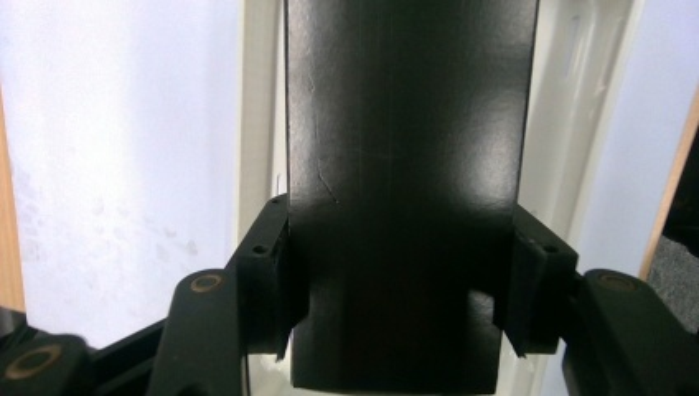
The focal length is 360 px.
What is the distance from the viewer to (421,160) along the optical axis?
7.6 centimetres

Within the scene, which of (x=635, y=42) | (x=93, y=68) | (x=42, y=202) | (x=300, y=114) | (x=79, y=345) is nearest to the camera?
(x=79, y=345)

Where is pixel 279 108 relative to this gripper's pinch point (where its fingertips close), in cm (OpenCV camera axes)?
(-5.9, -7.1, 13.7)

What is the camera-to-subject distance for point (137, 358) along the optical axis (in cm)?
6.5

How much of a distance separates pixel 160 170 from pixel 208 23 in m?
0.118

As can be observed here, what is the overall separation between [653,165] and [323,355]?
0.766 ft

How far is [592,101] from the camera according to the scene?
0.203 metres

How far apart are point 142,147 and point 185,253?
0.091 meters

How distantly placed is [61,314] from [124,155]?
183mm

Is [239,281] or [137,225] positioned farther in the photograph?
[137,225]

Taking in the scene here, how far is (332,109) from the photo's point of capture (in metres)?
0.076

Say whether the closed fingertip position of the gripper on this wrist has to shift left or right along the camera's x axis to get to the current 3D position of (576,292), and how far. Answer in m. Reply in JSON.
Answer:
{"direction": "right", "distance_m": 0.035}

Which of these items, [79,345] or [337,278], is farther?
[337,278]

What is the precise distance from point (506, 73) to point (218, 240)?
261mm

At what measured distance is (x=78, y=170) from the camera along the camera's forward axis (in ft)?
0.984

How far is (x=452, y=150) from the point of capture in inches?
2.99

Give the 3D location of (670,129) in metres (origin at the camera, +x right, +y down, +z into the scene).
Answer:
(0.187, -0.040, 0.207)

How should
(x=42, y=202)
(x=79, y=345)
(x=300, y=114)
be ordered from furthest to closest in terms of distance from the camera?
(x=42, y=202) → (x=300, y=114) → (x=79, y=345)

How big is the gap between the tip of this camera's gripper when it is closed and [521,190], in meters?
0.151

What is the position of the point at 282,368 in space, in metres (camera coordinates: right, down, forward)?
(-0.056, 0.141, 0.295)

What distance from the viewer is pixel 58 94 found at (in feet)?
0.943

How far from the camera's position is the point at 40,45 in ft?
0.921

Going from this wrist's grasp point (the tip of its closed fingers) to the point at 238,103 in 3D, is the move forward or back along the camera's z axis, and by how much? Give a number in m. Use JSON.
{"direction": "forward", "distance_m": 0.107}

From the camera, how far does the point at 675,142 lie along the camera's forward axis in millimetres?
208

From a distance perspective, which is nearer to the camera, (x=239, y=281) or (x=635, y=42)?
(x=239, y=281)

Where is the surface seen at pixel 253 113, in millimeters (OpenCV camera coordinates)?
(-63, -55, 232)
